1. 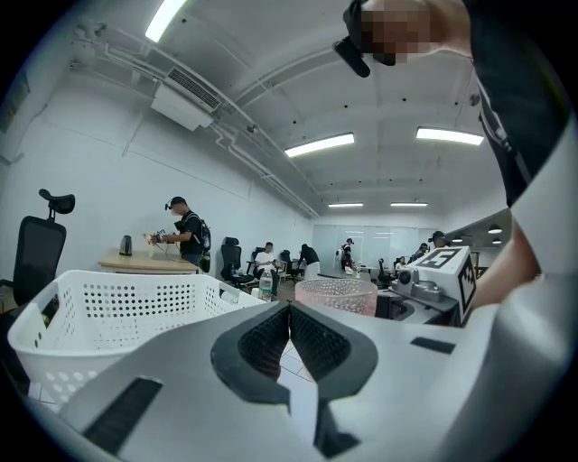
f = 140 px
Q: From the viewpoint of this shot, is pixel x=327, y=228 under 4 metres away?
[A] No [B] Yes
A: [A] No
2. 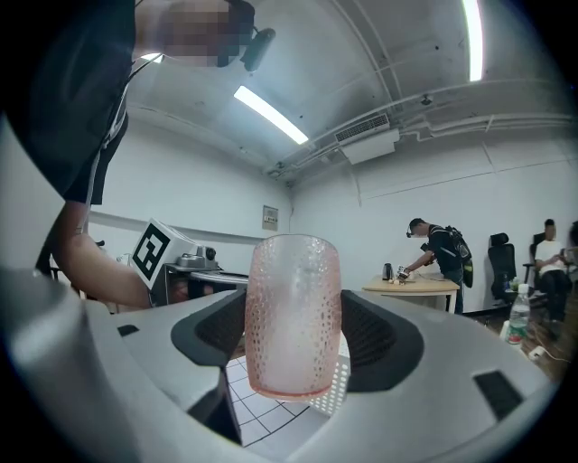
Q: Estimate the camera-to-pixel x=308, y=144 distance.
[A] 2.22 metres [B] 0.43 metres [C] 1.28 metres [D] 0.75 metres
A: [A] 2.22 metres
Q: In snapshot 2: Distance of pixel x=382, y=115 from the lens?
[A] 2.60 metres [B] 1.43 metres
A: [B] 1.43 metres
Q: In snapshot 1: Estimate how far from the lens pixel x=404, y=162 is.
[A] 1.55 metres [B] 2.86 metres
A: [B] 2.86 metres
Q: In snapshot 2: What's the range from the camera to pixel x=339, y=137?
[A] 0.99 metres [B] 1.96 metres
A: [B] 1.96 metres
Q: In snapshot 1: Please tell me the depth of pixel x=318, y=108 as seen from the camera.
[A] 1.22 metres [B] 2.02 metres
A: [B] 2.02 metres
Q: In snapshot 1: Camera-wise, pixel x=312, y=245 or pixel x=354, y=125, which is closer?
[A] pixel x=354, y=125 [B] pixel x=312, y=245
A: [A] pixel x=354, y=125
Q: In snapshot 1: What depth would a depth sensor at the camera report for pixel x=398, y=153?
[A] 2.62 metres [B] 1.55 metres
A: [A] 2.62 metres
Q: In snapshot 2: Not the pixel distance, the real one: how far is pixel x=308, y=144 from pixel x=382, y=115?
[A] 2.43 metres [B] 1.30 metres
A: [B] 1.30 metres
